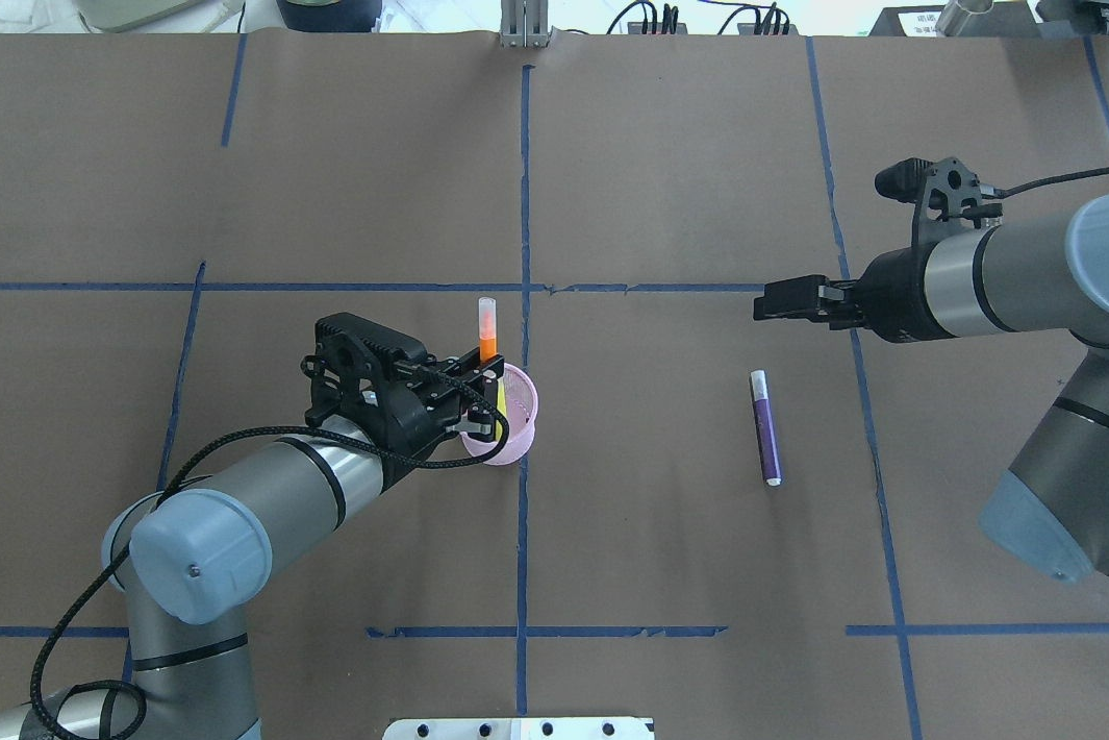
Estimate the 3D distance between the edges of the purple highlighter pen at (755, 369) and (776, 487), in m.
0.138
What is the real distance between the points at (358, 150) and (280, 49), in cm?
20.2
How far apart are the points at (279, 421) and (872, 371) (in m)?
0.692
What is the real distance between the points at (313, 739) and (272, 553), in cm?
37.6
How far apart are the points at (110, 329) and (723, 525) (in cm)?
74.9
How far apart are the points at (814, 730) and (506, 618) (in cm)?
32.8
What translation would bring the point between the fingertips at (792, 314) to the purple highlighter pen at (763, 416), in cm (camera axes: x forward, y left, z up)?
13.0, -1.2, -10.6
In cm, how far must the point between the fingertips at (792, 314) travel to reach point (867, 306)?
12.9
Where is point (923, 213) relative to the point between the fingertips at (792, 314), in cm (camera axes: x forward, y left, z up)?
-16.2, -4.1, 6.2
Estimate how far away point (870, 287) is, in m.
0.571
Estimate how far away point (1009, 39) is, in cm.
104.8
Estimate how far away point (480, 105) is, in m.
0.993
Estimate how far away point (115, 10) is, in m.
1.124
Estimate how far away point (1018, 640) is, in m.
0.760
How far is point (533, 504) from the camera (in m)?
0.801
